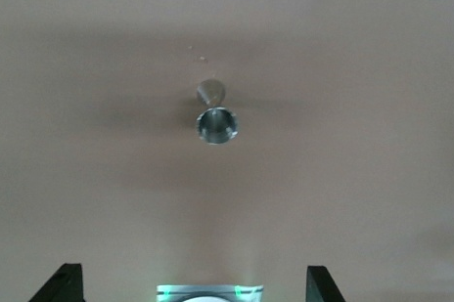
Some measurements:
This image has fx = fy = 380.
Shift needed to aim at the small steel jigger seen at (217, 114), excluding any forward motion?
Right: 1 cm and up: 5 cm

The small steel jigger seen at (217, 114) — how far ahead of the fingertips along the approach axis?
30 cm

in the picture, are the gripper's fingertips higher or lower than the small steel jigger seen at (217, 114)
Lower

